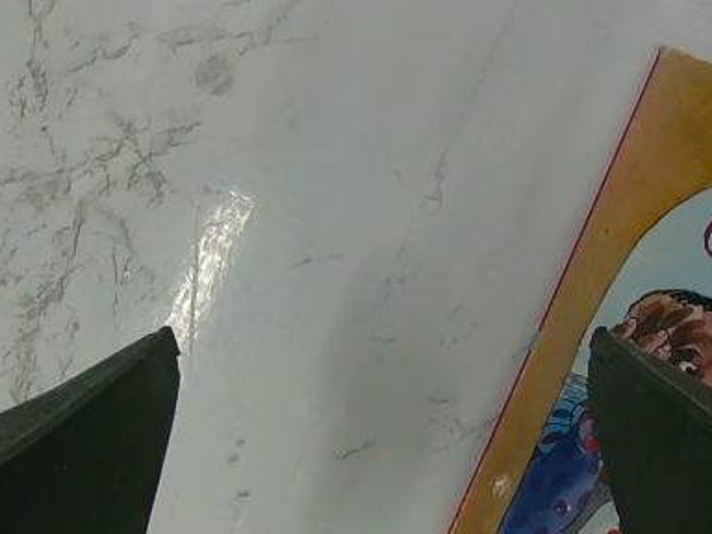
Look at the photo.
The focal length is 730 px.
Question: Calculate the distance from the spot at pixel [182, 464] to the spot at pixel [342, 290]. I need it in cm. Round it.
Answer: about 7 centimetres

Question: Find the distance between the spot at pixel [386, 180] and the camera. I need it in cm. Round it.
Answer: about 23 centimetres

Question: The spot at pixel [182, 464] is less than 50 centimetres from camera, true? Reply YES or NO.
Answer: YES

